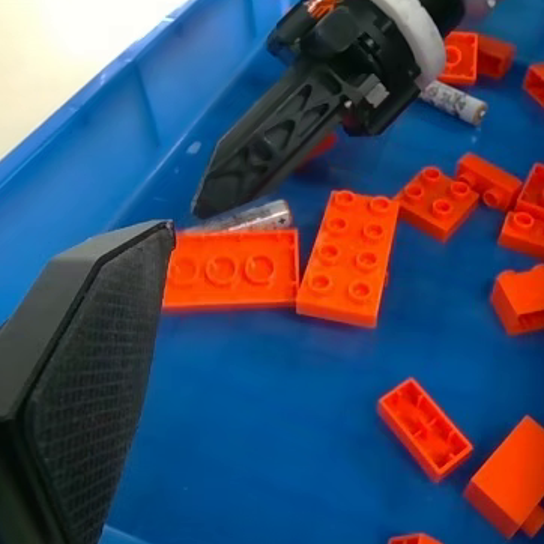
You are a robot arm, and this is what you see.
(1) If I'm looking through this camera, how far away is the orange brick at (343,284)?
Solution: 0.220 meters
(2) Ignore everything else; how wide is the orange brick at (343,284)?
Solution: 0.029 meters
